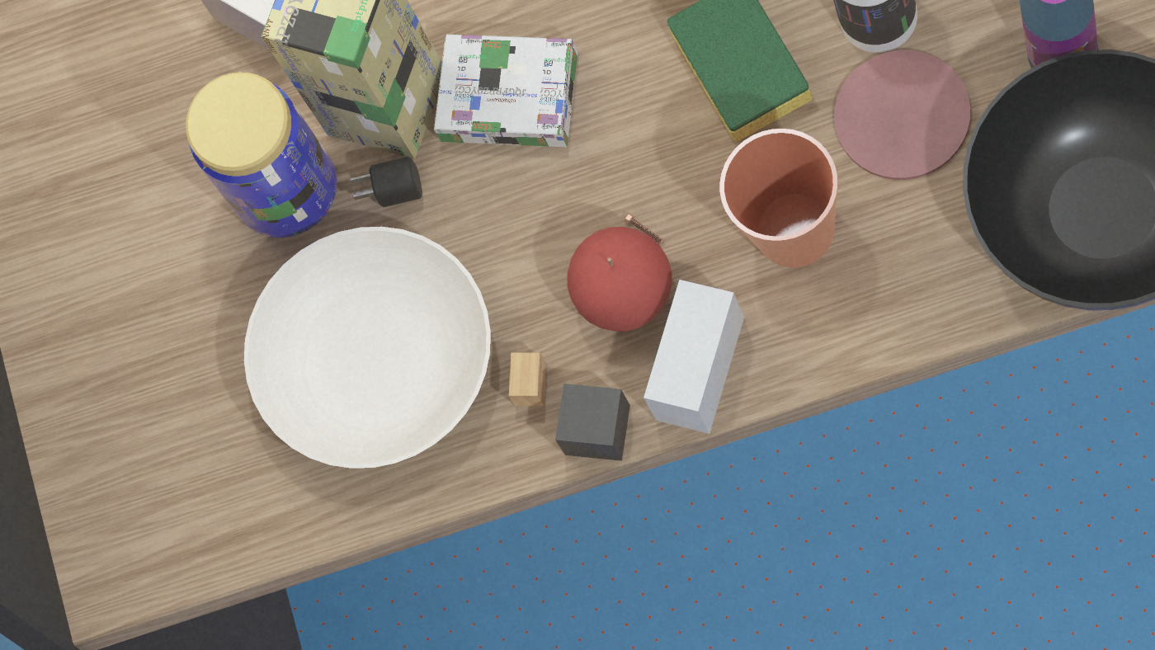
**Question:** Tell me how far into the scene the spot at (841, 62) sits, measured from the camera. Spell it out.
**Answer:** two hundred sixty-three centimetres

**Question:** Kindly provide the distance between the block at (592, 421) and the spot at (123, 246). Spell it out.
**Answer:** thirty-eight centimetres

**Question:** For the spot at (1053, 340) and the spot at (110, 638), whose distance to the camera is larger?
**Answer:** the spot at (1053, 340)

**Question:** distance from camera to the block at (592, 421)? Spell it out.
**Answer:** two hundred fifty-four centimetres

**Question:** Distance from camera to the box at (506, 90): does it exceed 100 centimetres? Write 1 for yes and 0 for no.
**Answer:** 1

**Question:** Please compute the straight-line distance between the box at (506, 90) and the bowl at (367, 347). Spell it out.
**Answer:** twenty-one centimetres

